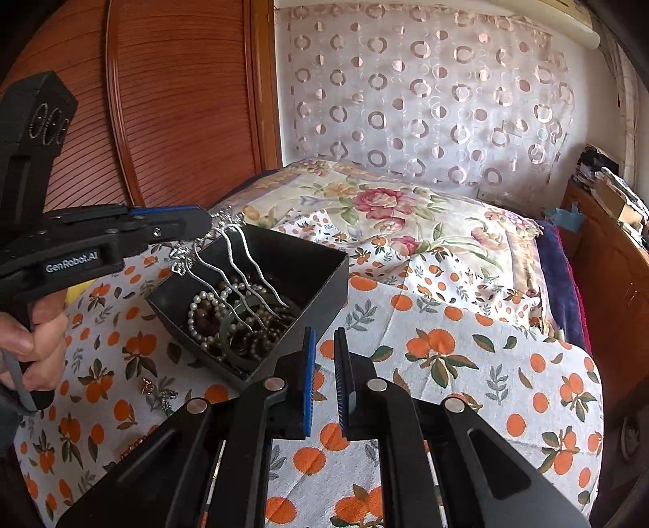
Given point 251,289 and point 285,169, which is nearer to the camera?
point 251,289

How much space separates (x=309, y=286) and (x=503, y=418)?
0.209 meters

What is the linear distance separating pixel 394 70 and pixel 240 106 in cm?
118.6

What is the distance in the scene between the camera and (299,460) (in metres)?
0.131

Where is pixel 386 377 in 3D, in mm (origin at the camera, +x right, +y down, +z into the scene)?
(48, 79, 176)

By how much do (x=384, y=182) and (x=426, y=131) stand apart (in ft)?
2.730

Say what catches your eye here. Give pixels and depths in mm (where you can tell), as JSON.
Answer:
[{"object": "floral quilt", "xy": [390, 207], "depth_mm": 971}, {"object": "green bangle", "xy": [228, 351]}, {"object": "bed", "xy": [466, 366], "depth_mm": 175}, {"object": "reddish wood panel", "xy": [174, 101], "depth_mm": 651}, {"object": "orange-print sheet", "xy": [487, 357], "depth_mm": 176}, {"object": "pearl string", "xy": [195, 308]}]

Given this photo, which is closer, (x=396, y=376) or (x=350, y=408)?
(x=350, y=408)

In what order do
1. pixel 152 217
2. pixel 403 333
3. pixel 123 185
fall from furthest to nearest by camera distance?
pixel 123 185, pixel 403 333, pixel 152 217

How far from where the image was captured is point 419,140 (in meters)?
1.590

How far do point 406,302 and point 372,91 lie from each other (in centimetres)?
191.3

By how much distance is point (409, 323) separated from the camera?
212 millimetres

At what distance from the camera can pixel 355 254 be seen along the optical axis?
0.681 meters

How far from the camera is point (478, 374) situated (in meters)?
0.167

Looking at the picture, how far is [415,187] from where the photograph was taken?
1.107 meters

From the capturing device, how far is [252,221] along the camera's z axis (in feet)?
2.736

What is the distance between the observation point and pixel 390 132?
165.3cm

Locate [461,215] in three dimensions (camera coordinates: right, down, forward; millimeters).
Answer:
(587, -250, 923)
